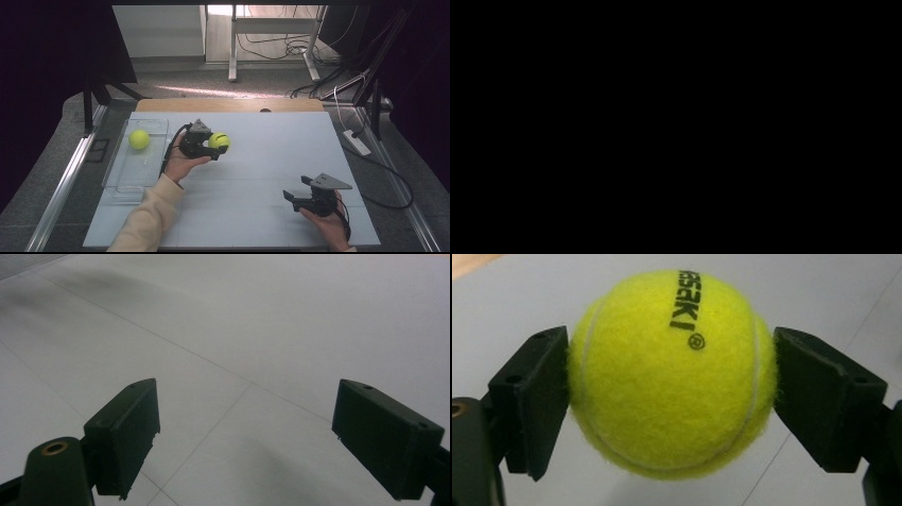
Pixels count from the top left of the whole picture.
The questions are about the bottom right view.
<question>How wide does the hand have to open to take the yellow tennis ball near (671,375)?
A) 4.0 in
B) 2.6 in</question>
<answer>B</answer>
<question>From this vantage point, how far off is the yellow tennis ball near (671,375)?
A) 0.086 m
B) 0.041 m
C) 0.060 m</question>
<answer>A</answer>
